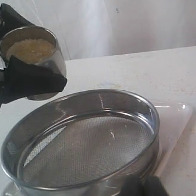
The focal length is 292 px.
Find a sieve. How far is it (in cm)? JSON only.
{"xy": [82, 187], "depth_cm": 30.0}
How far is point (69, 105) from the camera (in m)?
0.466
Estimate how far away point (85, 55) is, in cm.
84.4
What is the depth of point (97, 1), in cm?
75.4
